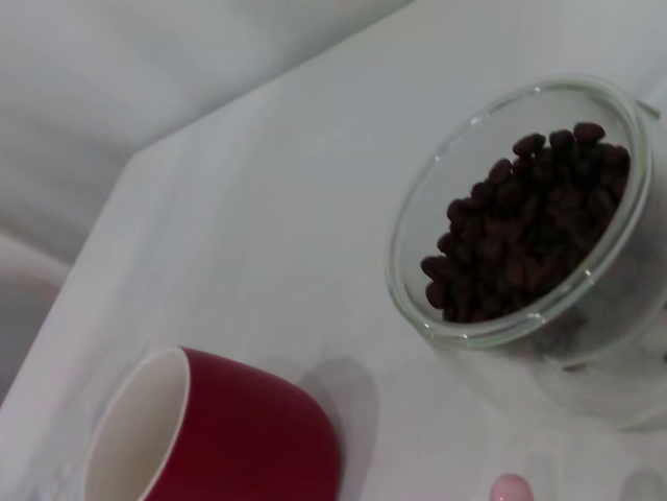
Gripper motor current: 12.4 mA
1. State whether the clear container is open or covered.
Open
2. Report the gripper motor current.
12.4 mA
3. Report the depth value at the spot at (x=340, y=122). Measure in mm.
461 millimetres
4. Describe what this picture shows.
A dark red cup with a pale inside lies on a white surface near a clear glass container of dark brown beans.
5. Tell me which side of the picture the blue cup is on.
The cup is dark red, not blue, and it's at the lower left.
6. What's the distance from my viewpoint to the beans located at (x=526, y=223)? Measure in mm.
199 millimetres
